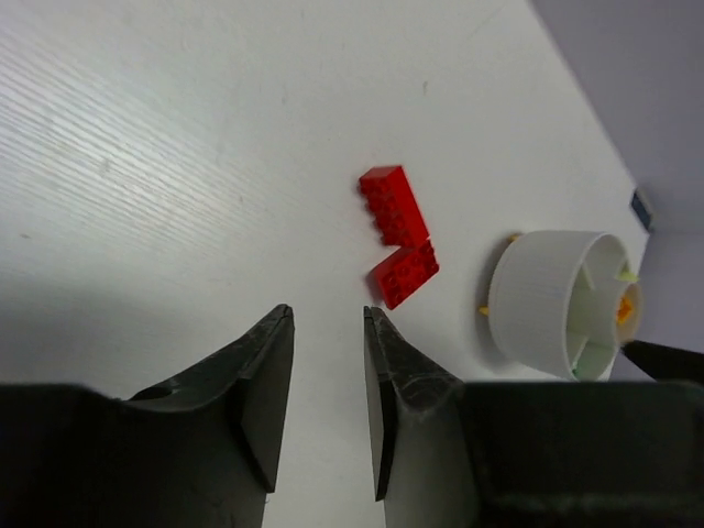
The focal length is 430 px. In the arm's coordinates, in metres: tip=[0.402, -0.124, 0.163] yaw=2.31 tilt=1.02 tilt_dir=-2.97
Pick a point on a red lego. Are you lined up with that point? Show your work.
Red lego: at (407, 270)
Where the gripper would land if it went straight down: (179, 280)
Offset right in the picture ≈ 0.173 m
Offset up in the picture ≈ -0.002 m
Picture right, in the arm's axes = (cos(yaw), sin(yaw)) = (cos(2.31), sin(2.31)) = (-0.674, 0.739)
Picture up, in the arm's axes = (-sin(yaw), cos(yaw)) = (-0.739, -0.674)
Move = offset right · picture right + offset up · picture up = 0.173 · (-0.674, 0.739) + (-0.002) · (-0.739, -0.674) = (-0.115, 0.129) m
Goal = tip + move = (0.402, -0.124) + (-0.115, 0.129) = (0.287, 0.005) m
Length of the move = √((-0.115)² + 0.129²) = 0.173 m
Lined up (within 0.02 m)? 0.173 ≥ 0.02, so no
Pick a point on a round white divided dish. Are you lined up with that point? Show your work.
Round white divided dish: at (561, 292)
Where the gripper would land if it went straight down: (179, 280)
Offset right in the picture ≈ 0.292 m
Offset up in the picture ≈ -0.024 m
Picture right, in the arm's axes = (cos(yaw), sin(yaw)) = (cos(2.31), sin(2.31)) = (-0.674, 0.739)
Picture up, in the arm's axes = (-sin(yaw), cos(yaw)) = (-0.739, -0.674)
Move = offset right · picture right + offset up · picture up = 0.292 · (-0.674, 0.739) + (-0.024) · (-0.739, -0.674) = (-0.179, 0.232) m
Goal = tip + move = (0.402, -0.124) + (-0.179, 0.232) = (0.223, 0.108) m
Length of the move = √((-0.179)² + 0.232²) = 0.293 m
Lined up (within 0.02 m)? 0.293 ≥ 0.02, so no
